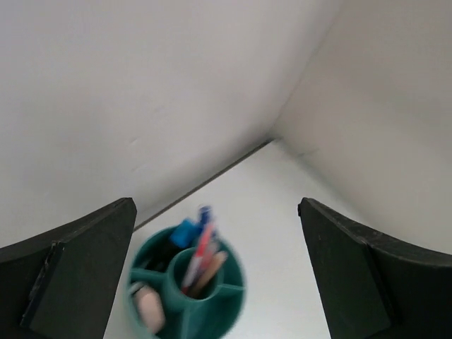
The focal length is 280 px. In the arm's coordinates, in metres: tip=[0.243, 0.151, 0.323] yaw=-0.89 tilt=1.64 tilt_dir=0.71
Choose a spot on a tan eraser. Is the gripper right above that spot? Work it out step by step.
Tan eraser: at (148, 301)
Spot straight below the gripper: (141, 320)
Gap right in the image ≈ 0.003 m
Gap up in the image ≈ 0.018 m
Image right, in the arm's axes = (cos(yaw), sin(yaw)) = (cos(-0.89), sin(-0.89)) = (0.629, -0.777)
Image up, in the arm's axes = (-sin(yaw), cos(yaw)) = (0.777, 0.629)
Move = gap right * image right + gap up * image up = 0.003 * (0.629, -0.777) + 0.018 * (0.777, 0.629) = (0.016, 0.009) m
Target = tip + move = (0.243, 0.151) + (0.016, 0.009) = (0.259, 0.160) m
Length of the move = sqrt(0.016^2 + 0.009^2) = 0.018 m
Lined up (within 0.02 m)? 0.018 < 0.02, so yes
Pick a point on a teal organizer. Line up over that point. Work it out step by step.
Teal organizer: at (207, 317)
Spot straight below the gripper: (141, 320)
Gap right in the image ≈ 0.084 m
Gap up in the image ≈ 0.016 m
Image right, in the arm's axes = (cos(yaw), sin(yaw)) = (cos(-0.89), sin(-0.89)) = (0.629, -0.777)
Image up, in the arm's axes = (-sin(yaw), cos(yaw)) = (0.777, 0.629)
Move = gap right * image right + gap up * image up = 0.084 * (0.629, -0.777) + 0.016 * (0.777, 0.629) = (0.065, -0.055) m
Target = tip + move = (0.243, 0.151) + (0.065, -0.055) = (0.308, 0.096) m
Length of the move = sqrt(0.065^2 + (-0.055)^2) = 0.085 m
Lined up before the move (within 0.02 m)? 0.085 >= 0.02, so no
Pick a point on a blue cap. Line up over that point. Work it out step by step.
Blue cap: at (184, 234)
Spot straight below the gripper: (141, 320)
Gap right in the image ≈ 0.030 m
Gap up in the image ≈ 0.096 m
Image right, in the arm's axes = (cos(yaw), sin(yaw)) = (cos(-0.89), sin(-0.89)) = (0.629, -0.777)
Image up, in the arm's axes = (-sin(yaw), cos(yaw)) = (0.777, 0.629)
Move = gap right * image right + gap up * image up = 0.030 * (0.629, -0.777) + 0.096 * (0.777, 0.629) = (0.093, 0.037) m
Target = tip + move = (0.243, 0.151) + (0.093, 0.037) = (0.336, 0.188) m
Length of the move = sqrt(0.093^2 + 0.037^2) = 0.100 m
Lined up before the move (within 0.02 m)? 0.100 >= 0.02, so no
